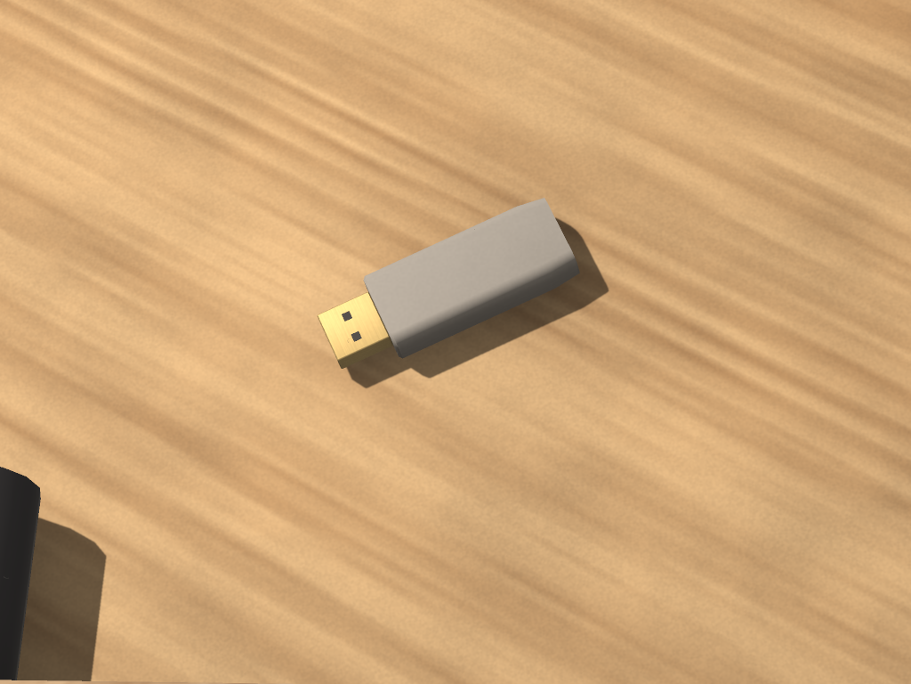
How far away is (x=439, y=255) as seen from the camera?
0.70 m

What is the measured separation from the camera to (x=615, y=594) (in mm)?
673

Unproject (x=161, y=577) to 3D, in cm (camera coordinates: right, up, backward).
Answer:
(-6.0, -4.8, -69.1)

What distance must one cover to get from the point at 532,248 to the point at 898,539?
98 mm

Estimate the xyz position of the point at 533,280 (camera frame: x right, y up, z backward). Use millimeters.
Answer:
(16, 13, -697)

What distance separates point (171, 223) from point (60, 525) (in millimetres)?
72

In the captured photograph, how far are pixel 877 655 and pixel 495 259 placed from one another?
0.12 metres

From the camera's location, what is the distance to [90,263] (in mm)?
725

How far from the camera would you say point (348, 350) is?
2.291 ft

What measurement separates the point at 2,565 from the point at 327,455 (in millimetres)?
72

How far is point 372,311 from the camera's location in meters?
0.70

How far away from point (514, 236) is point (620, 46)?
0.06 m

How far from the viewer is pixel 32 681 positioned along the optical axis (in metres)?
0.66

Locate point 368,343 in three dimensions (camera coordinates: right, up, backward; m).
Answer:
(-0.018, 0.000, -0.698)

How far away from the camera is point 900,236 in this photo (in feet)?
2.29

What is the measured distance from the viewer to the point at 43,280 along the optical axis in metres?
0.72

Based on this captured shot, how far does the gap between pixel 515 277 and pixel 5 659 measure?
0.428ft

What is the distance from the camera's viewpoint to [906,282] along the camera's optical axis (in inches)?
27.24
